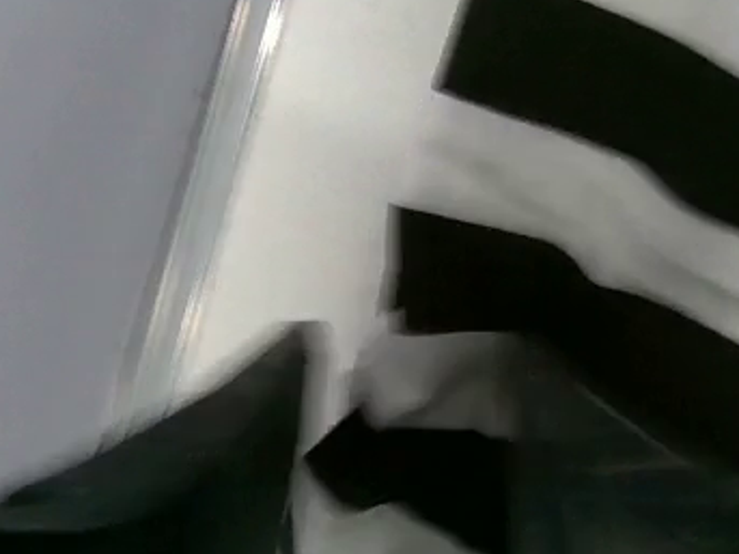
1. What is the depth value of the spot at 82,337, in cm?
25.2 centimeters
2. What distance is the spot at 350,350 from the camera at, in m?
0.177 meters
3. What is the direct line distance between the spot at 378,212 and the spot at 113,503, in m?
0.103 meters
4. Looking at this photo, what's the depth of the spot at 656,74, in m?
0.116 meters
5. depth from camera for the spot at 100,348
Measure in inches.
10.2 inches
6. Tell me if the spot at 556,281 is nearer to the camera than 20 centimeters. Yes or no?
yes
